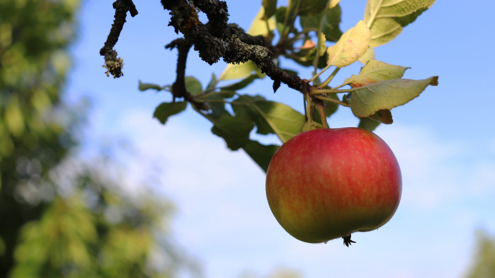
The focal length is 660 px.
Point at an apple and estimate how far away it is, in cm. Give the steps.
Pixel: (332, 184)
Edges: (266, 195), (400, 173)
Apparent span = sqrt((400 - 266)**2 + (195 - 173)**2) = 136 px
Physical span ~ 7.3 cm
Depth = focal length * physical span / apparent span = 660 * 7.3 / 136 = 35.4 cm
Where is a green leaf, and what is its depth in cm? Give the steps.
Pixel: (387, 95)
Edges: (350, 106), (437, 80)
Apparent span = sqrt((437 - 350)**2 + (106 - 80)**2) = 91 px
Physical span ~ 4.8 cm
Depth = focal length * physical span / apparent span = 660 * 4.8 / 91 = 34.8 cm
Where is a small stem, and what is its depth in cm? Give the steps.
Pixel: (333, 91)
Edges: (311, 92), (361, 88)
Apparent span = sqrt((361 - 311)**2 + (92 - 88)**2) = 50 px
Physical span ~ 2.9 cm
Depth = focal length * physical span / apparent span = 660 * 2.9 / 50 = 38.3 cm
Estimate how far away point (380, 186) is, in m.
0.357
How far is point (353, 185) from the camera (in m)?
0.350
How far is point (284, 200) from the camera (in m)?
0.363
